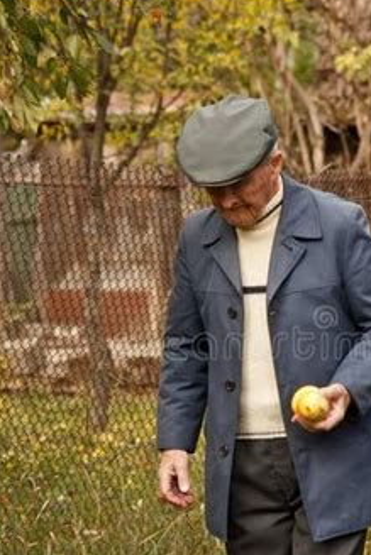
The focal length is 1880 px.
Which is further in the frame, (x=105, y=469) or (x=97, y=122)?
(x=97, y=122)

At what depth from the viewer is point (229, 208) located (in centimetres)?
528

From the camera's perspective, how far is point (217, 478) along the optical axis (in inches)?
211

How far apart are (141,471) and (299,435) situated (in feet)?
9.75

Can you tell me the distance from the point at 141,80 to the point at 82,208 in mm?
10142

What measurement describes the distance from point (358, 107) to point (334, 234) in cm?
1568

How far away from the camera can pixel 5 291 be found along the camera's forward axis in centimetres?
742

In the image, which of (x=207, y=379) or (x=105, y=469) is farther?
(x=105, y=469)

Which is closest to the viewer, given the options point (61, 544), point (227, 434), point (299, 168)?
point (227, 434)

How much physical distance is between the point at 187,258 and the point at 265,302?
0.31 metres

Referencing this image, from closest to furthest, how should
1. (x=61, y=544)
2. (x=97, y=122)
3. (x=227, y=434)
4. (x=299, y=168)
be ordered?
(x=227, y=434), (x=61, y=544), (x=97, y=122), (x=299, y=168)

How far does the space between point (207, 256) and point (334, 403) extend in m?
0.66

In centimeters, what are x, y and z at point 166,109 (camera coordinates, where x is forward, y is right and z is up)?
(1888, -19, 169)

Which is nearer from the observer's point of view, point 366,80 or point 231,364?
point 231,364

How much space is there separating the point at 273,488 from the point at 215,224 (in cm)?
78

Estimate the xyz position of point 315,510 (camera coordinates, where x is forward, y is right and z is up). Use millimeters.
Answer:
(5203, 363, -649)

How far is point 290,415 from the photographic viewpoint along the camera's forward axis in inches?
208

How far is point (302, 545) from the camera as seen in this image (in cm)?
535

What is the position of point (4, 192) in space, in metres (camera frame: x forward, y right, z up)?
(7.16, -0.69, 0.32)

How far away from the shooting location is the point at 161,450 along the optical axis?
5.51m

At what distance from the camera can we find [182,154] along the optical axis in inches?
204

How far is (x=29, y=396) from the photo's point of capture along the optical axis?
7.42 meters

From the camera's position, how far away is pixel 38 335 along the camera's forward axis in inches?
298
